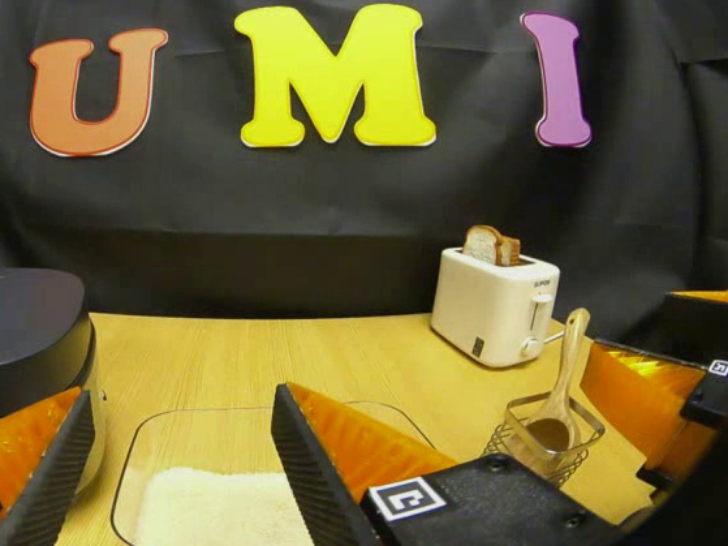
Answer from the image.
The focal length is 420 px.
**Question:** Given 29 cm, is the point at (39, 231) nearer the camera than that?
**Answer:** No.

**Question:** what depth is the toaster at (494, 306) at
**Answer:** The depth is 54.8 cm.

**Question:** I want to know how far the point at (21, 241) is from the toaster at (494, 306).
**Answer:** I get 88.1 cm.

